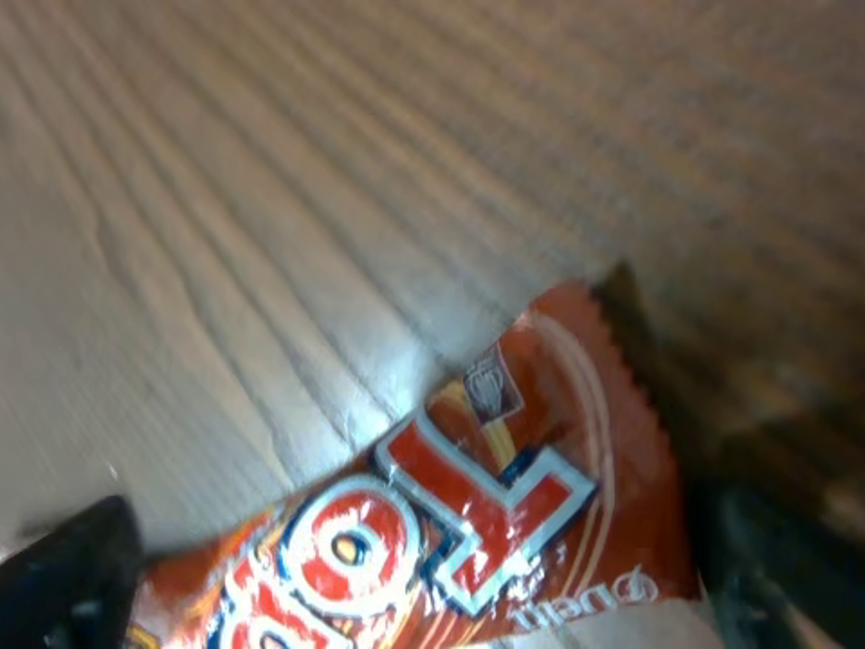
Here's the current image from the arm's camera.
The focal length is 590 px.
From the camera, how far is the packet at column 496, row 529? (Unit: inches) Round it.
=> 4 inches
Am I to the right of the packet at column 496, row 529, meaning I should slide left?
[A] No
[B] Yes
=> [A] No
